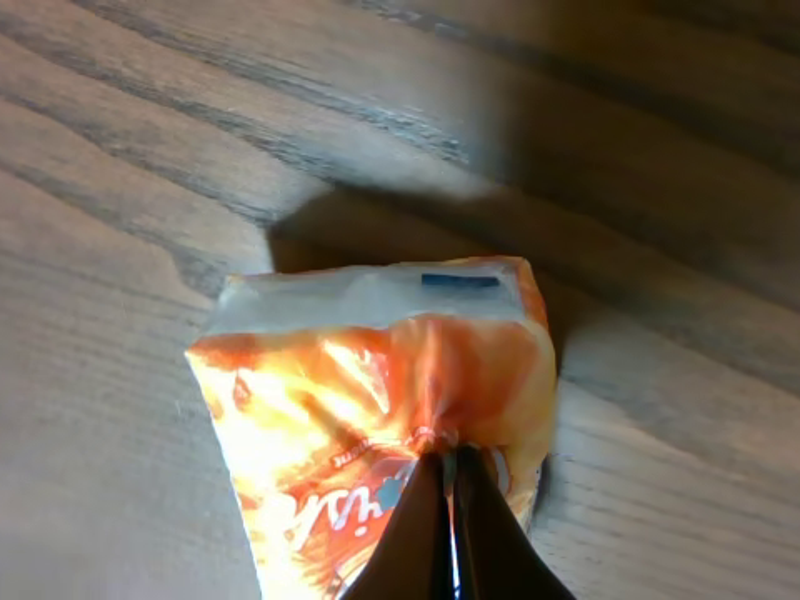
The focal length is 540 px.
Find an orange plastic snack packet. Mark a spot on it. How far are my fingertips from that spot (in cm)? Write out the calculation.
Where the fingertips would meet: pixel (435, 496), depth ~ 9.5 cm
Orange plastic snack packet: pixel (365, 365), depth ~ 8.2 cm
Forward = object depth - fingertip depth = 8.2 - 9.5 = -1.3 cm
Right of the fingertips ~ -1.1 cm
Down from the fingertips ~ -2.5 cm
Distance = sqrt(forward**2 + right**2 + down**2) = sqrt((-1.3)**2 + (-1.1)**2 + (-2.5)**2) = 3.0 cm
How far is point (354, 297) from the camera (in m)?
0.087
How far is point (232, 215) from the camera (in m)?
0.096
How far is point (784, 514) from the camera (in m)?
0.105
